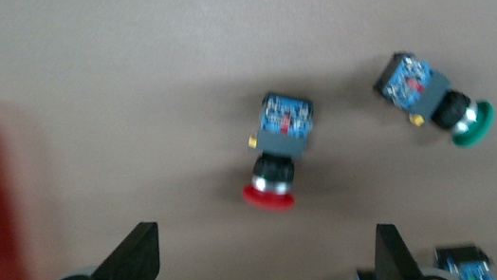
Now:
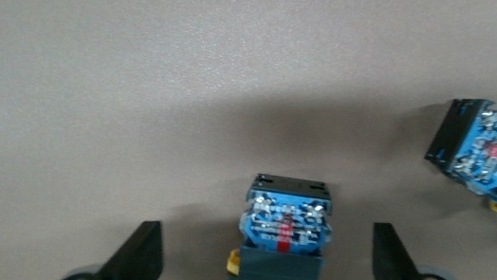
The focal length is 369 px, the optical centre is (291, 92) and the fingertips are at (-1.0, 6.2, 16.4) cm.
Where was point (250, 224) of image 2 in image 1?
[264, 118]
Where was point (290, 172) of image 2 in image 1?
[288, 92]
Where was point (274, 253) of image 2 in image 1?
[278, 135]
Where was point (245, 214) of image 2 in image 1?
[261, 111]
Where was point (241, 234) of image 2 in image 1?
[258, 123]
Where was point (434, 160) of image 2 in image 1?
[378, 89]
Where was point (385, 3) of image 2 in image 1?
out of view
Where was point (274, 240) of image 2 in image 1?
[278, 127]
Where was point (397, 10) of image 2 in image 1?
out of view
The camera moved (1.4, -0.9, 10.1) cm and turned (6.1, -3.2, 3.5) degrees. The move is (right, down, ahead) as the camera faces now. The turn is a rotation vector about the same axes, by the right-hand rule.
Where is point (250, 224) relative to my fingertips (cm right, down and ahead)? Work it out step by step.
Match in image 1: (264, 118)
Lens distortion: small
Corrected for the turn = (264, 118) rotated by (-6.1, 3.2, -3.5) degrees = (287, 159)
Disparity in y = 159 - 224 = -65 px
Pixels from centre = 159 - 92 = 67 px
Depth = (focal length × move down - pixels from centre × move ahead) / disparity = (369 × (-0.9) - 67 × 10.1) / (-65) = (-332.1 - 676.7) / (-65) = -1008.8 / (-65) = 15.5 cm
Right of the camera = (x - centre x) × depth / focal length = (250 - 291) × 15.5 / 369 = -1.7 cm
Down from the camera = (y - centre y) × depth / focal length = (224 - 92) × 15.5 / 369 = 5.5 cm
Offset = (right, down, depth) - fingertips = (-1.7, 5.5, 15.5) - (-1.0, 6.2, 16.4) = (-0.7, -0.7, -0.9) cm
Between the fingers? yes
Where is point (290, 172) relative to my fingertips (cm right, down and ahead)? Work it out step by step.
Match in image 1: (288, 92)
Lens distortion: small
Corrected for the turn = (288, 92) rotated by (-6.1, 3.2, -3.5) degrees = (310, 131)
Disparity in y = 131 - 172 = -41 px
Pixels from centre = 131 - 92 = 39 px
Depth = (focal length × move down - pixels from centre × move ahead) / disparity = (369 × (-0.9) - 39 × 10.1) / (-41) = (-332.1 - 393.9) / (-41) = -726 / (-41) = 17.7 cm
Right of the camera = (x - centre x) × depth / focal length = (290 - 291) × 17.7 / 369 = 0.0 cm
Down from the camera = (y - centre y) × depth / focal length = (172 - 92) × 17.7 / 369 = 3.8 cm
Offset = (right, down, depth) - fingertips = (0.0, 3.8, 17.7) - (-1.0, 6.2, 16.4) = (1.0, -2.4, 1.3) cm
Between the fingers? no
